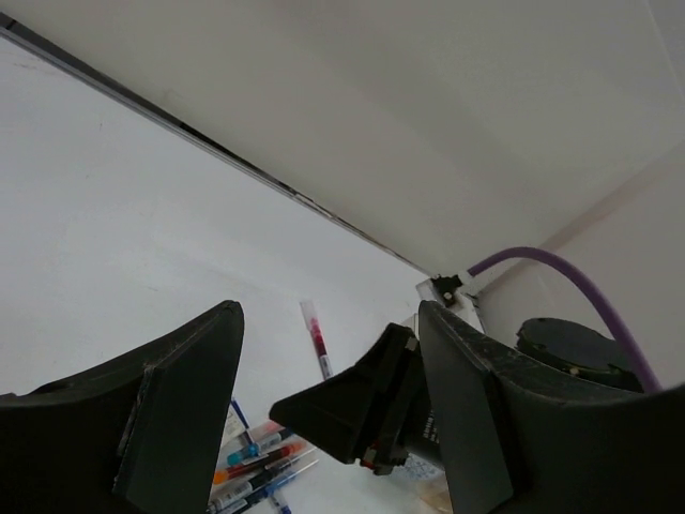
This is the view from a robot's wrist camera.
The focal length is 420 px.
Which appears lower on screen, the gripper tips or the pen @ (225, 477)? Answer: the pen @ (225, 477)
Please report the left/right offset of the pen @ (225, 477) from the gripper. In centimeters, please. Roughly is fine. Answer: left: 9 cm
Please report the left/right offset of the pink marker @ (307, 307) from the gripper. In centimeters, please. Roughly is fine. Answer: left: 4 cm
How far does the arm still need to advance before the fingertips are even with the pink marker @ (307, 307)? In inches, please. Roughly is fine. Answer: 9 in
